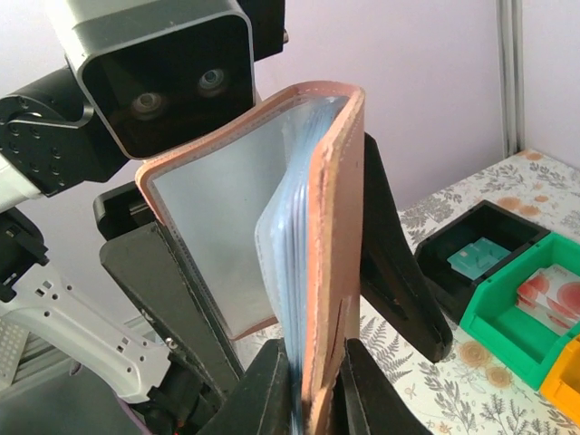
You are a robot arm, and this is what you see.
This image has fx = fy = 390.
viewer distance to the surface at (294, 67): 65 cm
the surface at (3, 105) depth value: 21 cm
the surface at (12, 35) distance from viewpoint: 54 cm
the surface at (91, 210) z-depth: 69 cm
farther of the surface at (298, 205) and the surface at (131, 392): the surface at (131, 392)
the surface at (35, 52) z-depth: 56 cm
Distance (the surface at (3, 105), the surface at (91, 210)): 51 cm
